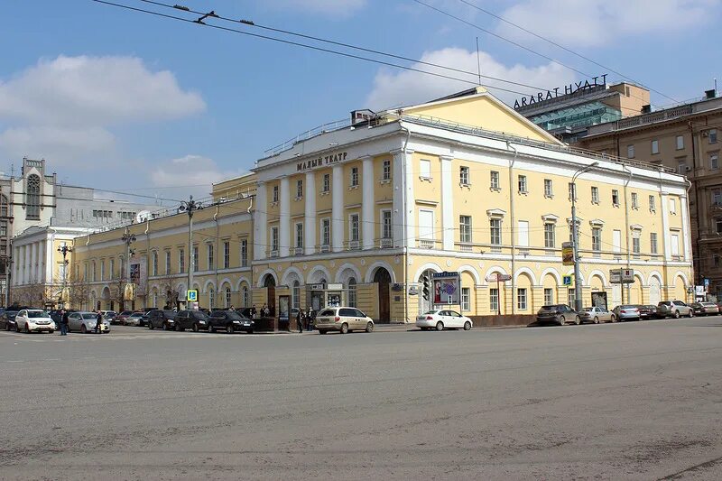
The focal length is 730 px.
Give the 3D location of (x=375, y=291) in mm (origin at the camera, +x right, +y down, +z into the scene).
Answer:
(1100, 3732, 53844)

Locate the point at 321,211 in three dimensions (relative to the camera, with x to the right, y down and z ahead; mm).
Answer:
(-3185, -2343, 59156)

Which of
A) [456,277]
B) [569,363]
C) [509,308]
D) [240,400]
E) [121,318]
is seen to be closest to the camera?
[240,400]

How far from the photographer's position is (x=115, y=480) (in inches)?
278

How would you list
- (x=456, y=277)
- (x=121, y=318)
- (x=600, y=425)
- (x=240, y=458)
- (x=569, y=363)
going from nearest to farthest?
(x=240, y=458) → (x=600, y=425) → (x=569, y=363) → (x=456, y=277) → (x=121, y=318)

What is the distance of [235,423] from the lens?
9938 mm

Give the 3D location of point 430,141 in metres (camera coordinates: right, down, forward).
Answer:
(5.12, -7.36, 54.06)

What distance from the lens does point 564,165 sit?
211 feet

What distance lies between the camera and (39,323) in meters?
49.5

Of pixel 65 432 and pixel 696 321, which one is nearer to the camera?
pixel 65 432

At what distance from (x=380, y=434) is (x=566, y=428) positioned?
250cm

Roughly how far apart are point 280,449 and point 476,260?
48866 millimetres

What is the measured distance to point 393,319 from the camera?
52281 millimetres

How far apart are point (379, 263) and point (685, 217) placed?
40.6 m

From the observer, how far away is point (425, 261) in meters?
52.7

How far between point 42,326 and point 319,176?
2379 centimetres

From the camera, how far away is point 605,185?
6825 centimetres

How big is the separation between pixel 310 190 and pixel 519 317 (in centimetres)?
1973

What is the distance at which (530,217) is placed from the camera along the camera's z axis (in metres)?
61.0

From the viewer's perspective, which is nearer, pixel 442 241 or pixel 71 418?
pixel 71 418

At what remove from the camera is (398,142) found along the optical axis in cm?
5269

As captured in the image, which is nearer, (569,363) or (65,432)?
(65,432)

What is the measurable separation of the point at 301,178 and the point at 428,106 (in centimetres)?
1234
